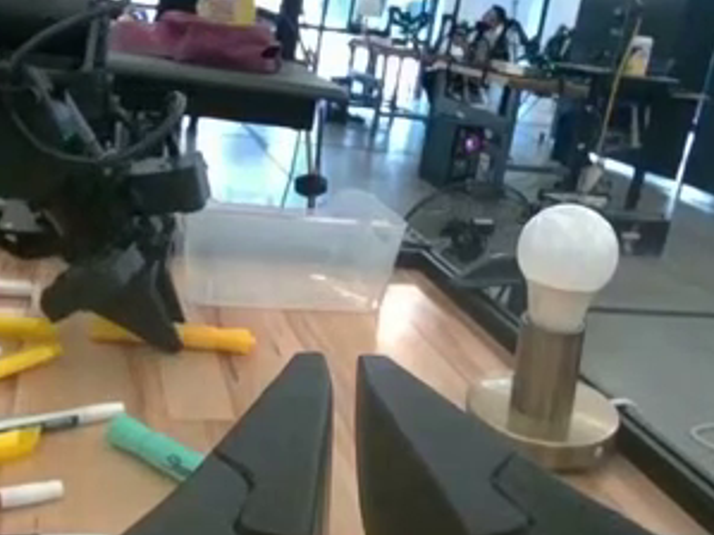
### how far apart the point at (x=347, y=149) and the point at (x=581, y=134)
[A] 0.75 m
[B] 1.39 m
[B] 1.39 m

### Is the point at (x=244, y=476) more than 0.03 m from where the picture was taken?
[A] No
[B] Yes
[B] Yes

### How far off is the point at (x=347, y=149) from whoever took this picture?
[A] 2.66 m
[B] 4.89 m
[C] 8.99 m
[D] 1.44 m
[B] 4.89 m

